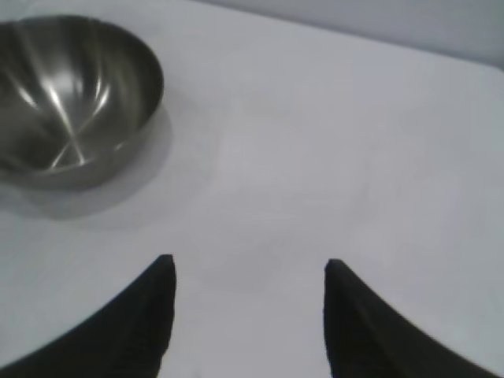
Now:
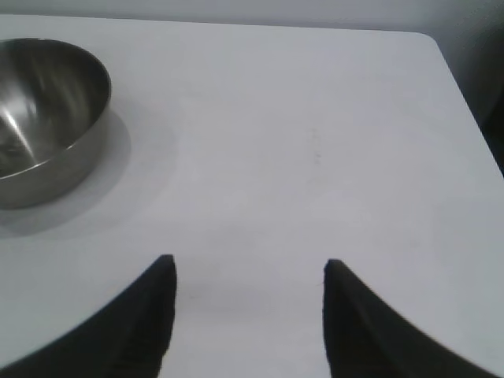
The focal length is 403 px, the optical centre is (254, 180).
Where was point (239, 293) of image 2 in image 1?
[256, 329]
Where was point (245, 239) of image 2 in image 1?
[271, 271]
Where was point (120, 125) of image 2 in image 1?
[166, 115]
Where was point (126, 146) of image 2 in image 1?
[168, 141]
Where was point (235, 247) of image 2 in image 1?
[260, 277]
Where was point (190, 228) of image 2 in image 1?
[219, 247]
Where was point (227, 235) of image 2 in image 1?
[254, 261]
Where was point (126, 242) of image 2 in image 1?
[152, 249]
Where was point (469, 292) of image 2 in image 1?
out of view
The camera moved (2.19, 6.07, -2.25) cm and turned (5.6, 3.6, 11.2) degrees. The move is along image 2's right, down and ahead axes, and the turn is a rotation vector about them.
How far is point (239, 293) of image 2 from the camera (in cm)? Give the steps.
In image 1: (256, 329)
Lens distortion: small
Corrected for the turn = (256, 329) rotated by (-5.6, -3.6, -11.2) degrees = (264, 374)
Shift in y = 374 − 293 = 81 px
Pixels from centre = 374 − 180 = 194 px
Depth = (focal length × move down − pixels from centre × move ahead) ÷ shift = (403 × 6.07 − 194 × (-2.25)) ÷ 81 = (2446.21 − (-436.5)) ÷ 81 = 2882.71 ÷ 81 = 35.6 cm
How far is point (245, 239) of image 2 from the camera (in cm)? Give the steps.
In image 1: (271, 271)
Lens distortion: small
Corrected for the turn = (271, 271) rotated by (-5.6, -3.6, -11.2) degrees = (268, 310)
Shift in y = 310 − 239 = 71 px
Pixels from centre = 310 − 180 = 130 px
Depth = (focal length × move down − pixels from centre × move ahead) ÷ shift = (403 × 6.07 − 130 × (-2.25)) ÷ 71 = (2446.21 − (-292.5)) ÷ 71 = 2738.71 ÷ 71 = 38.6 cm
